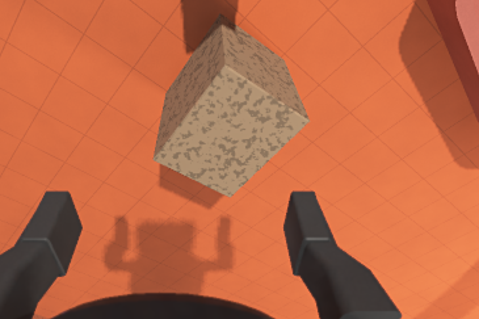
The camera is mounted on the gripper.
### What's the spacing between the jaw tips and the box at (229, 110), in centimeters?
5.6 cm

### Is the spot at pixel (26, 57) left or right of the robot hand?
left

### The spot at pixel (26, 57) — depth, in centimeters?
22.0 cm

